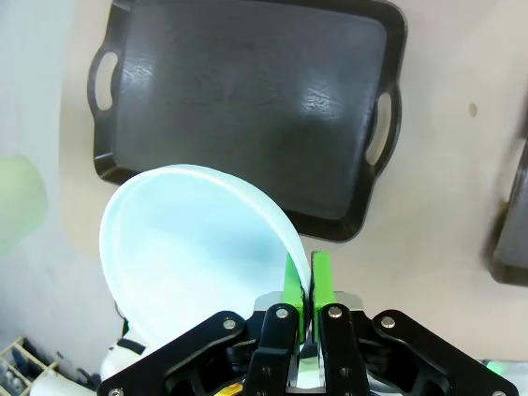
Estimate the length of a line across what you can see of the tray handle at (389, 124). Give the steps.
Physical span ≈ 9.9 cm
Endpoints: (377, 175), (398, 88)
Span in pixels = √((398 − 377)² + (175 − 88)²) = 89 px
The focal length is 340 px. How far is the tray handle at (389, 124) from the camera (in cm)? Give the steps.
Depth = focal length × physical span / span in pixels = 340 × 9.9 / 89 = 37.8 cm
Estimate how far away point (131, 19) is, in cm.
40.9
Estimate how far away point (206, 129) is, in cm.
42.7
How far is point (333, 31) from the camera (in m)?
0.373
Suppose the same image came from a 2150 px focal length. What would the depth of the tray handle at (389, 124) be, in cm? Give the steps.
Depth = focal length × physical span / span in pixels = 2150 × 9.9 / 89 = 239.2 cm
